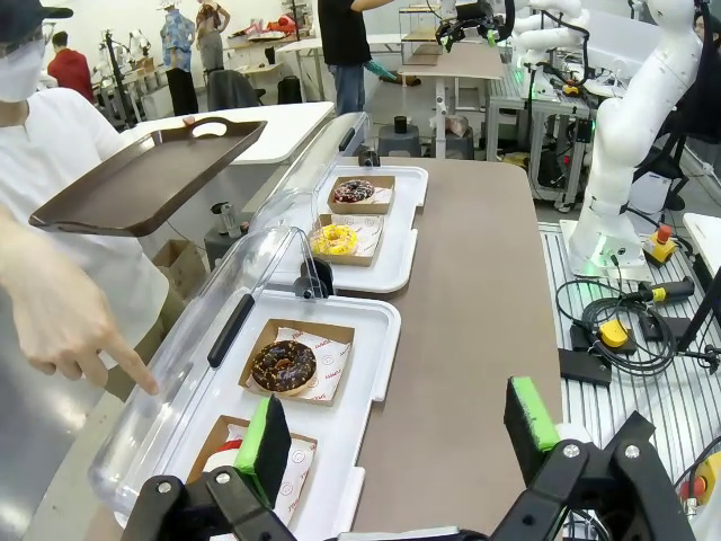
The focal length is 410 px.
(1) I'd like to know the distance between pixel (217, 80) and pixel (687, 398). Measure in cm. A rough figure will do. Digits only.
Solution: 384
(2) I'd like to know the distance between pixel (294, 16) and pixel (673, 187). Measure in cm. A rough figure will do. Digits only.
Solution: 379
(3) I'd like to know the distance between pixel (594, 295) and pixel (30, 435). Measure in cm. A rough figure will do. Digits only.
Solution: 233
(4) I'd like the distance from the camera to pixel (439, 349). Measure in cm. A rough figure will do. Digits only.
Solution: 60
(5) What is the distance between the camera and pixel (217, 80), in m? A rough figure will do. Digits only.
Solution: 3.24
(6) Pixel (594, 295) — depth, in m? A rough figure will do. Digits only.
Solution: 0.85
